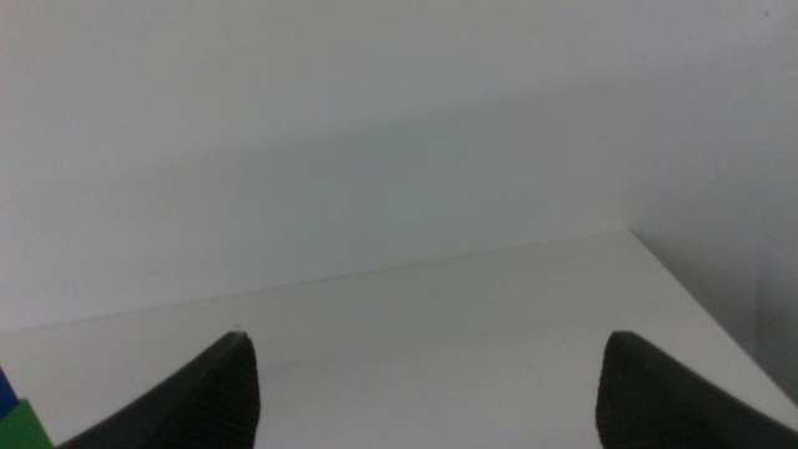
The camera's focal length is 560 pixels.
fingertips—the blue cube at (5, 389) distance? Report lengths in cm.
It measures 32.7cm.

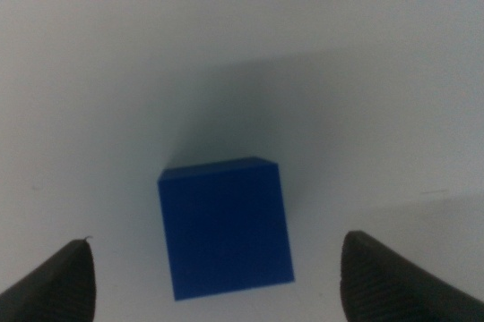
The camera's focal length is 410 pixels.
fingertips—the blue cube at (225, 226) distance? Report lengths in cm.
It measures 3.8cm.

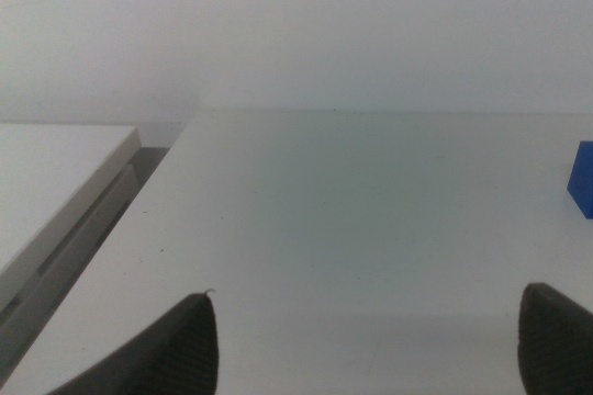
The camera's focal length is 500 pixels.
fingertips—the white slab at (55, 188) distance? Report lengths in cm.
It measures 43.5cm.

